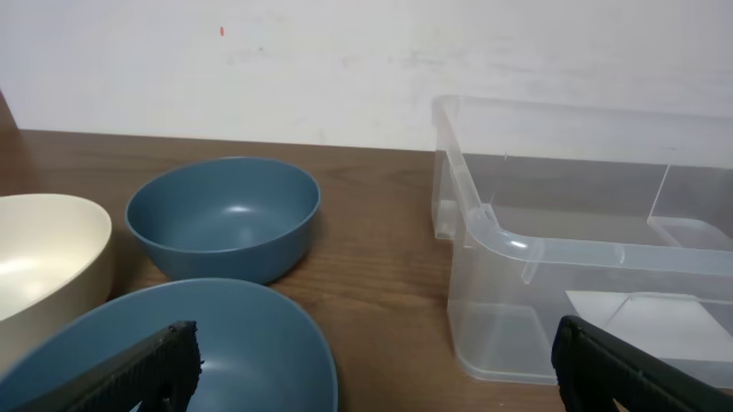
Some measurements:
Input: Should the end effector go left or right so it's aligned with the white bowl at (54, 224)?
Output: left
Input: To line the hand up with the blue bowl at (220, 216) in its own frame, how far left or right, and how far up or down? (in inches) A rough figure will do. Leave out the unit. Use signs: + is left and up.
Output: (6, -4)
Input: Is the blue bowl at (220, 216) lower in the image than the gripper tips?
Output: no
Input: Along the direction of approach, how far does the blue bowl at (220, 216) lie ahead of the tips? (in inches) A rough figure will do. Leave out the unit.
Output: 11
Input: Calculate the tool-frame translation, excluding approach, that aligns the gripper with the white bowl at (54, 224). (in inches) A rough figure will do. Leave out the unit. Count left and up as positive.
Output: (11, -4)
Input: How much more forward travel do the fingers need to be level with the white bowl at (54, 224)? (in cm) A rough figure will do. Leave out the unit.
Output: 22
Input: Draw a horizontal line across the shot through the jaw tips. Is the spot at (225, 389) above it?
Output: no
